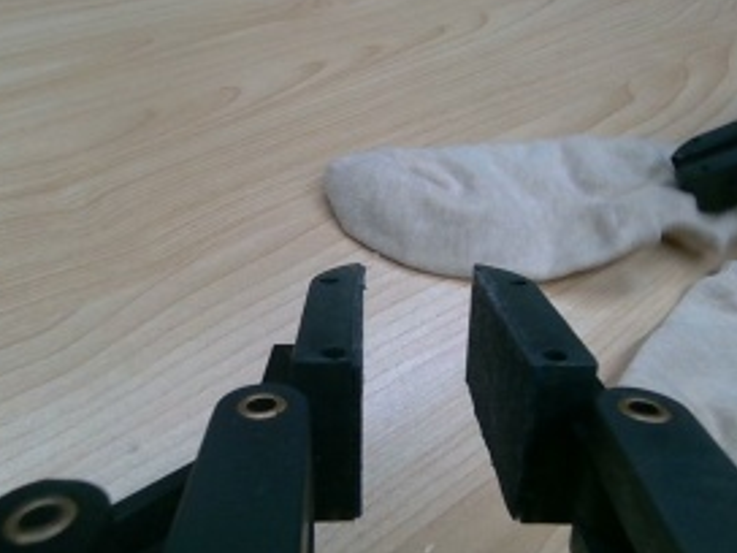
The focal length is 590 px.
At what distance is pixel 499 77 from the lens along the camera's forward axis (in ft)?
1.02

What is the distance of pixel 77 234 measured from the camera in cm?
21.4

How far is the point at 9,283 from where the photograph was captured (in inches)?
7.74

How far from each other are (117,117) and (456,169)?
152 mm

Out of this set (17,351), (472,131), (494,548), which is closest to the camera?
(494,548)

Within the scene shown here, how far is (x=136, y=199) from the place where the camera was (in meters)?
0.23

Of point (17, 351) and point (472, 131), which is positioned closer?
point (17, 351)

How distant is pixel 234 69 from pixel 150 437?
19.8 centimetres

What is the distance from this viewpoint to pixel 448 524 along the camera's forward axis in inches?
6.20

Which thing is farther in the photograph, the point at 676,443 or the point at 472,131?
the point at 472,131

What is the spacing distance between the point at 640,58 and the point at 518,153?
0.14m

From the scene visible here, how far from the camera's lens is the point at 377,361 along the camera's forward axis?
189 mm

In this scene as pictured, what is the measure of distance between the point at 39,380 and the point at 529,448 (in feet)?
0.51

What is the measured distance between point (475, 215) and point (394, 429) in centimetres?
9.4

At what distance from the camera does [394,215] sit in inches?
8.90

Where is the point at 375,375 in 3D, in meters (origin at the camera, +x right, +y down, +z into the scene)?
(0.002, 0.031, 0.186)

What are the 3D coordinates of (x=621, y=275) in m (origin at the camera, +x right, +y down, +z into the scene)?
(0.096, 0.000, 0.224)

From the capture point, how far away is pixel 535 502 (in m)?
0.08

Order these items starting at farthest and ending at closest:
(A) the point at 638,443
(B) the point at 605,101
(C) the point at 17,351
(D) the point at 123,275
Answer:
(B) the point at 605,101, (D) the point at 123,275, (C) the point at 17,351, (A) the point at 638,443

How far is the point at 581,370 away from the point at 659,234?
0.609 ft

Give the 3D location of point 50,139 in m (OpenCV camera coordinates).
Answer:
(-0.135, -0.058, 0.247)

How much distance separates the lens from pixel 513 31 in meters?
0.35
